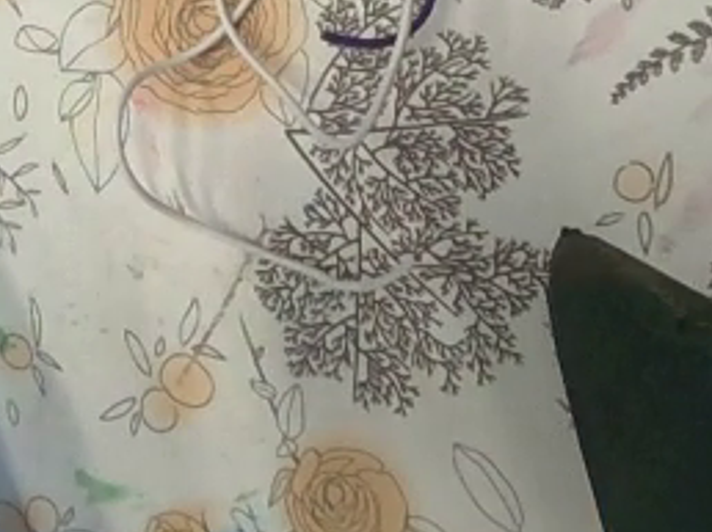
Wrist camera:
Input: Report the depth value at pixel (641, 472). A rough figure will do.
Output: About 5 in.
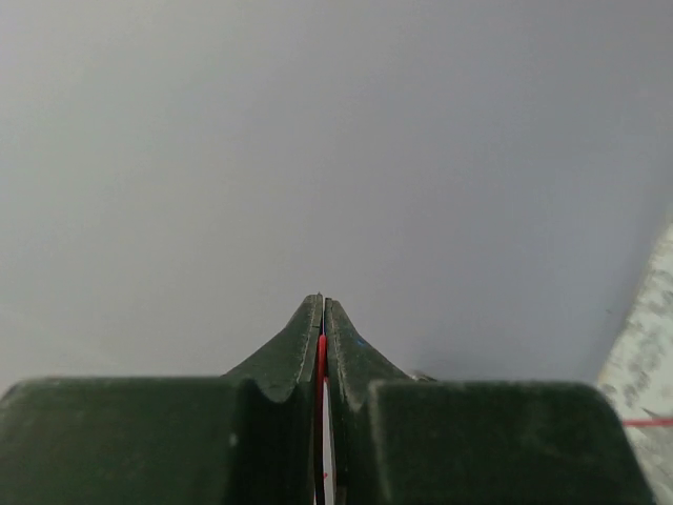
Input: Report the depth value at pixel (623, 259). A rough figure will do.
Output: About 22 in.
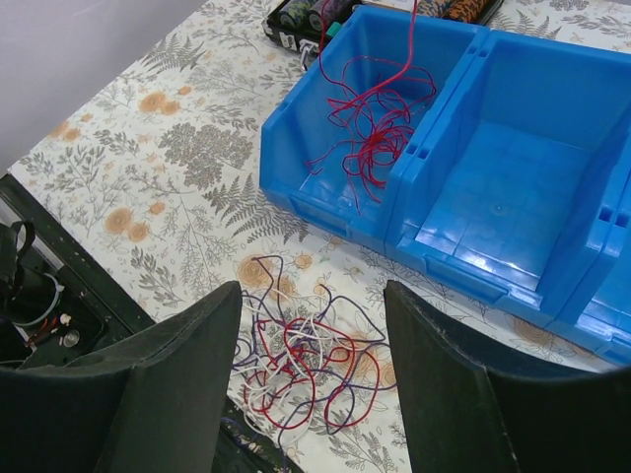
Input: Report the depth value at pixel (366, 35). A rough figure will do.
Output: About 18 in.
